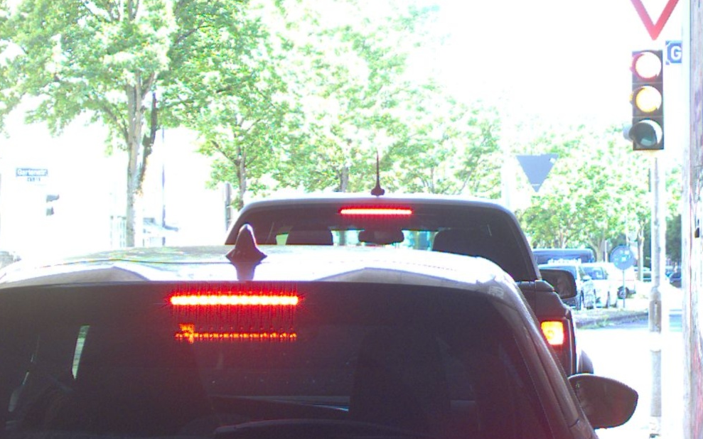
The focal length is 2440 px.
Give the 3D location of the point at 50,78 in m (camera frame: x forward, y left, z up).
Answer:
(57.45, 7.04, 3.27)

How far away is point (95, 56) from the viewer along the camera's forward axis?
54395 millimetres

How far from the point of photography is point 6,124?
5900 cm

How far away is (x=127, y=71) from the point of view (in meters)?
54.3

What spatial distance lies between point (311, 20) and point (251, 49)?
24.0ft

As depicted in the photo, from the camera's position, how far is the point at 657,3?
64.4 ft

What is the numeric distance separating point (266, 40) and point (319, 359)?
2037 inches

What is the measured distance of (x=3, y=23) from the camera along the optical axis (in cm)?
5628

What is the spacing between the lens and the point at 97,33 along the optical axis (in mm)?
54778

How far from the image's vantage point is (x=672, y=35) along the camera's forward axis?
64.2 feet

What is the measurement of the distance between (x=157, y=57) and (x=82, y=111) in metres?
8.98

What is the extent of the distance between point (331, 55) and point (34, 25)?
14951 millimetres

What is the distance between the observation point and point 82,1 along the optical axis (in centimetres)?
5470

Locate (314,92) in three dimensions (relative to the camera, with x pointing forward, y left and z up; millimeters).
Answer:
(61441, 924, 3173)

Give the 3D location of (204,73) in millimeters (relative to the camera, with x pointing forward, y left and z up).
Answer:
(60504, 3622, 3587)

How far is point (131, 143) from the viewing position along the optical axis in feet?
223
